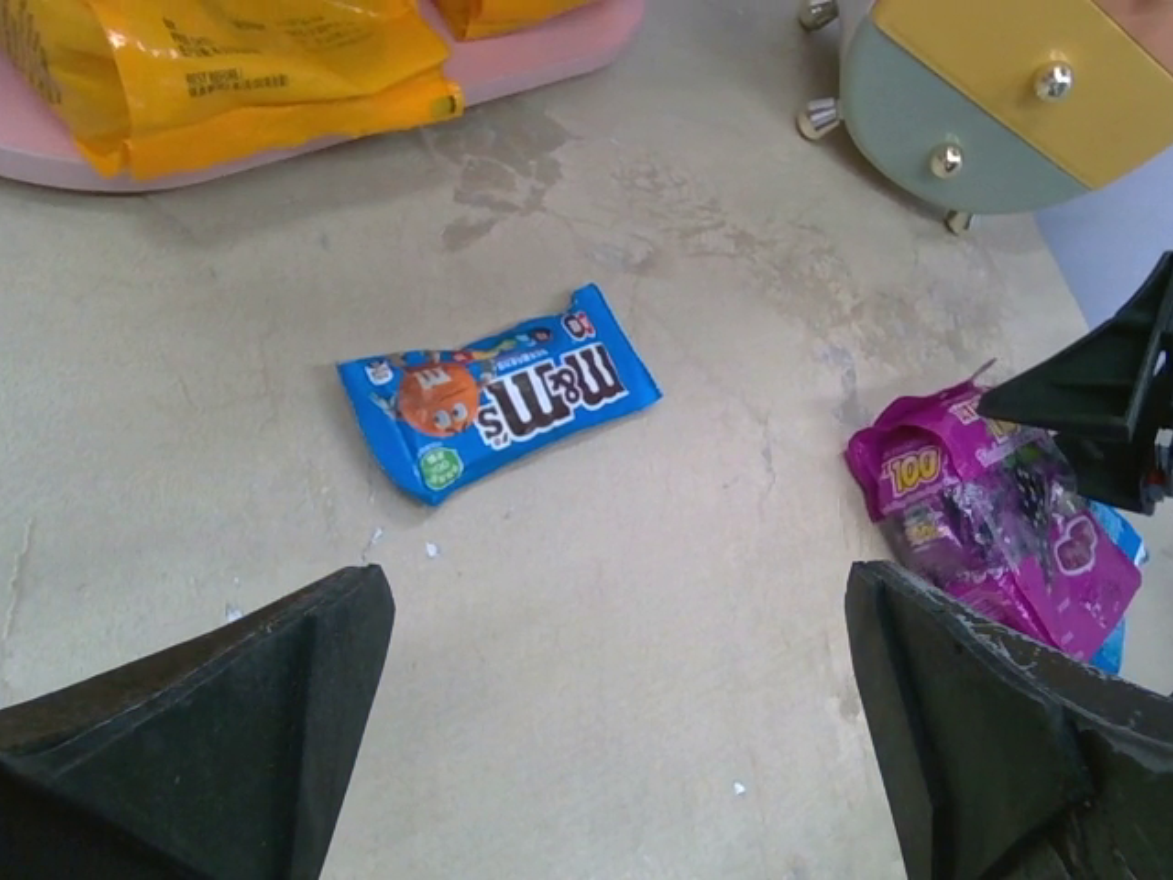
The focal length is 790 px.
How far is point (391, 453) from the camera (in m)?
0.293
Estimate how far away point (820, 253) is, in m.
0.509
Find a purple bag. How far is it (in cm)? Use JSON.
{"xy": [964, 477], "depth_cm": 41.0}
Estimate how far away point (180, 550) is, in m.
0.256
